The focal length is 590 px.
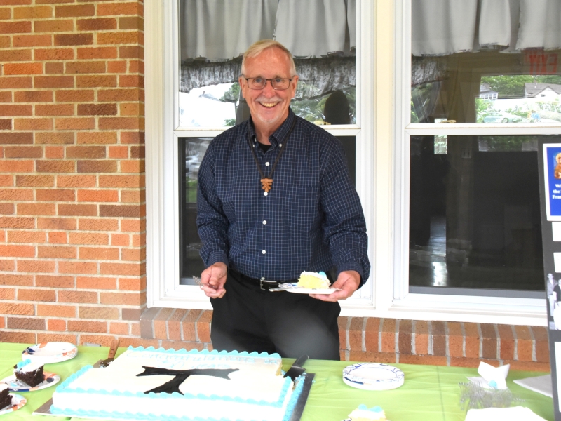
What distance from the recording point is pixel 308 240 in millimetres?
2285

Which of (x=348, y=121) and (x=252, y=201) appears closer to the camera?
(x=252, y=201)

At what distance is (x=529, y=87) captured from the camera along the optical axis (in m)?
2.93

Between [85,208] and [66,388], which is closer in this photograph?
[66,388]

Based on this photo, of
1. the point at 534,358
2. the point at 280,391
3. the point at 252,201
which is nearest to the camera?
the point at 280,391

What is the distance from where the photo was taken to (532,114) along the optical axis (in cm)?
293

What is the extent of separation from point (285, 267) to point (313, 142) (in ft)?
1.66

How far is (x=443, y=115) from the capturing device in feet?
9.82

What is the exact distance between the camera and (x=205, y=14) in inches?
125

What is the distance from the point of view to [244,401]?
1350 mm

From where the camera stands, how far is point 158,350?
1741 mm

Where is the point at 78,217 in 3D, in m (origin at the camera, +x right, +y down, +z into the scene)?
(-1.08, 0.04, 3.12)

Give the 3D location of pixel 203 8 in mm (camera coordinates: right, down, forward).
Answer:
(-419, -1094, 3171)

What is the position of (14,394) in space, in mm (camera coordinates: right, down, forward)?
(-706, 488, 1548)

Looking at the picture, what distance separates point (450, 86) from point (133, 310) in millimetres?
2016

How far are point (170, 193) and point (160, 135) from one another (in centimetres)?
32

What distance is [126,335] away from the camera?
314 centimetres

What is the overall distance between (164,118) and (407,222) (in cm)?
141

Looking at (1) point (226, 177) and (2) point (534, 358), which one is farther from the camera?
(2) point (534, 358)

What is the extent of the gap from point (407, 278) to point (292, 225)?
3.51 ft

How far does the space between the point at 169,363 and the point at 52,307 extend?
6.09 ft

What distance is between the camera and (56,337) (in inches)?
126

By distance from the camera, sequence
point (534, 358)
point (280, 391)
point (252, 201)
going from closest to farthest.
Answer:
point (280, 391) → point (252, 201) → point (534, 358)
